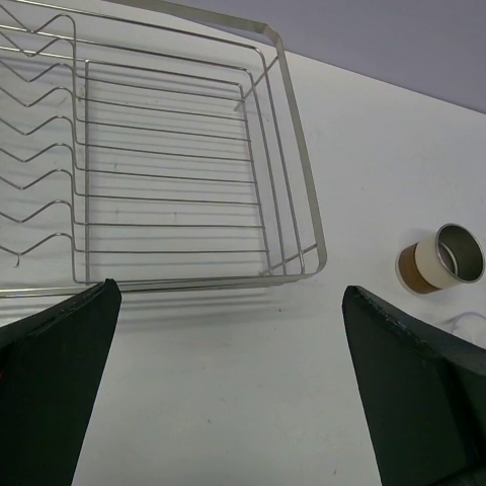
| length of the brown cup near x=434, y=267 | 10.3 centimeters |
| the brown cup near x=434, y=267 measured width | 6.9 centimeters |
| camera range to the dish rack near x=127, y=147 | 46.4 centimeters |
